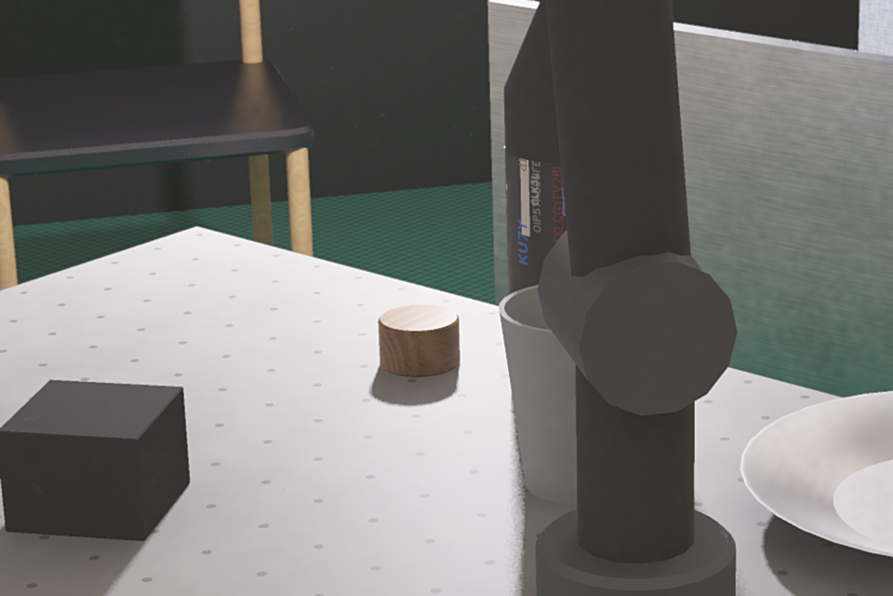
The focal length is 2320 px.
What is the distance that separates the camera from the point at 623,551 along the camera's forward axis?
1.105 m

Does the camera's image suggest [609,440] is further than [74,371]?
No

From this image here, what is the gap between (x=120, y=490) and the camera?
1.221m

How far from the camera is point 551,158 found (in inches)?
52.93

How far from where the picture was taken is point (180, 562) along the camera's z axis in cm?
120.2

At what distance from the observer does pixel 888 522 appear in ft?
3.980

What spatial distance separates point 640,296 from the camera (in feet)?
3.438

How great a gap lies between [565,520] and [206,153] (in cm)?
183.5

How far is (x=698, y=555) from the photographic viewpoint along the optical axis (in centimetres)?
111.2

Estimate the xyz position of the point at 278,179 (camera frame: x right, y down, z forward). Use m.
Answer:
(-0.306, -0.216, 4.241)

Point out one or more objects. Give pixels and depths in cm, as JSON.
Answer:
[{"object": "box", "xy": [94, 459], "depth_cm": 121.8}]

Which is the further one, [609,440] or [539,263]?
[539,263]

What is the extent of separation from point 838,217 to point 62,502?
0.773 m

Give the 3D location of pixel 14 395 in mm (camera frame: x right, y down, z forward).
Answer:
(-267, 60, 1435)

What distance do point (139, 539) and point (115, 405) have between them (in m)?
0.076

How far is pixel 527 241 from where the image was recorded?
1.370 meters

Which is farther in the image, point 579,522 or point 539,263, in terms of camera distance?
point 539,263

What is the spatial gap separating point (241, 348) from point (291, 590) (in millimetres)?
357
